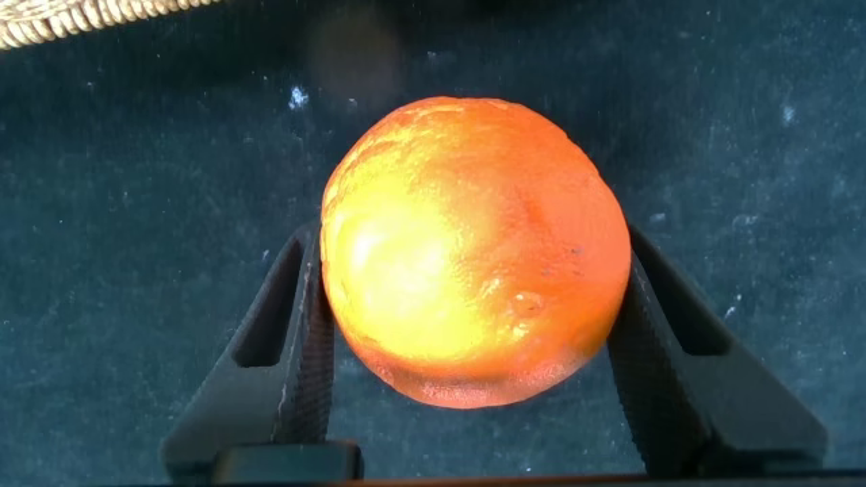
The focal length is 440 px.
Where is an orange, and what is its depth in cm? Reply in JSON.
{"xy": [476, 250], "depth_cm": 7.6}
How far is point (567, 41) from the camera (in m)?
0.128
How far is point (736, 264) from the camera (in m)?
0.165
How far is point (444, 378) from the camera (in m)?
0.084
